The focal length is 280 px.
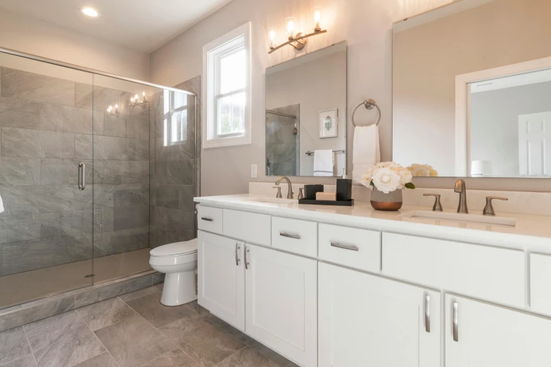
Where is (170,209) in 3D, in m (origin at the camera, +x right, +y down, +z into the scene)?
(-1.15, 0.29, 3.09)

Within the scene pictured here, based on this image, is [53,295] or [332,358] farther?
[53,295]

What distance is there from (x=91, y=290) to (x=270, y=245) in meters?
1.72

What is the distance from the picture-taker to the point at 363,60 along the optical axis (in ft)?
5.73

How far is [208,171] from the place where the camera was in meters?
2.92

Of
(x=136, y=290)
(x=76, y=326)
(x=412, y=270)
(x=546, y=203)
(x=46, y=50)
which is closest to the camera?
(x=412, y=270)

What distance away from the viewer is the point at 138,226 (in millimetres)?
3102

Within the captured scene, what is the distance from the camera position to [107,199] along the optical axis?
289 cm

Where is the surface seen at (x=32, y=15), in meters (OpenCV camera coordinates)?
(-2.44, -1.69, 2.82)

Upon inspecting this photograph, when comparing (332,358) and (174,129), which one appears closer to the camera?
(332,358)

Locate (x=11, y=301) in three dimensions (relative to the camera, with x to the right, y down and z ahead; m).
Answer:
(-1.90, 0.85, 2.03)

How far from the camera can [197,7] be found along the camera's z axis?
8.84 ft

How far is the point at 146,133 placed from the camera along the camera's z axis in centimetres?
304

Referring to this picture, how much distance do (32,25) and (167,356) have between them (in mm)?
3444

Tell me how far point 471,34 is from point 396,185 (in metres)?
0.85

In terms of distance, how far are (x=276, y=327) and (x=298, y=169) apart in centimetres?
107

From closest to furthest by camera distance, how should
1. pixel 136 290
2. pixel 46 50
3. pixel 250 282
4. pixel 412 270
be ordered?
1. pixel 412 270
2. pixel 250 282
3. pixel 136 290
4. pixel 46 50

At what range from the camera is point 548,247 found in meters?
0.79

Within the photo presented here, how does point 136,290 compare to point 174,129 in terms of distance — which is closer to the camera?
point 136,290

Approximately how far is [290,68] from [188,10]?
4.61ft

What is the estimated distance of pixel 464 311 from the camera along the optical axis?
92 centimetres

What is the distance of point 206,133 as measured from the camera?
291 centimetres

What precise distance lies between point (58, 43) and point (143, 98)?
3.75 ft
